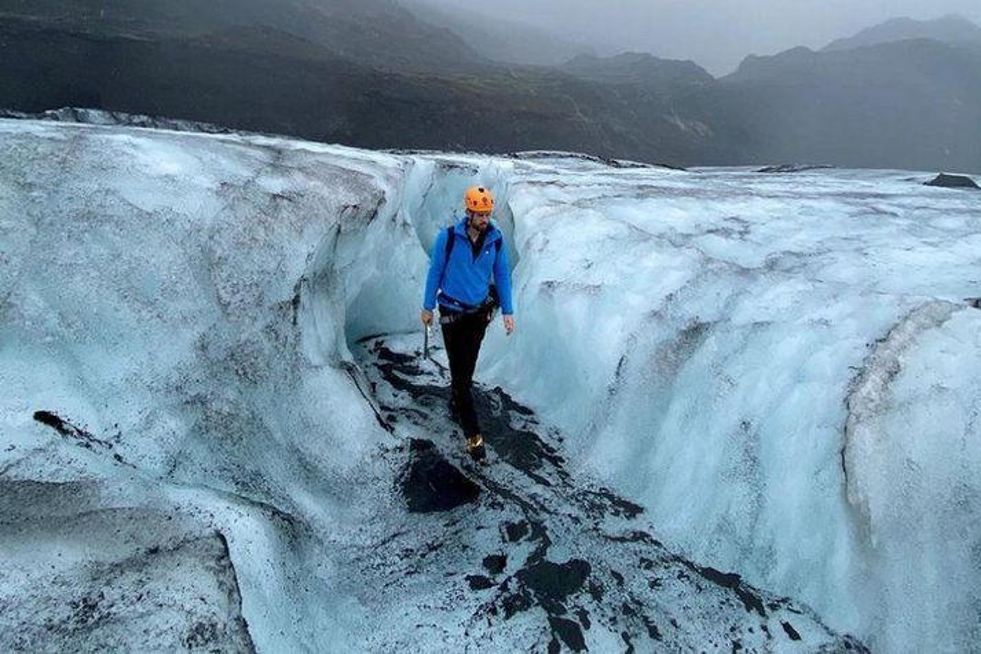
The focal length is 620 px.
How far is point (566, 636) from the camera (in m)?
3.63
